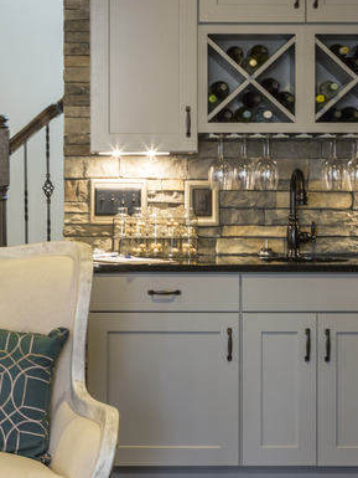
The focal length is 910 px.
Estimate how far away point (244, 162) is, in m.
3.898
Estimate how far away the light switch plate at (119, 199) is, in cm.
404.7
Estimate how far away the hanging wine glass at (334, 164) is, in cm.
391.6
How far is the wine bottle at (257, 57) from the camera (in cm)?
384.2
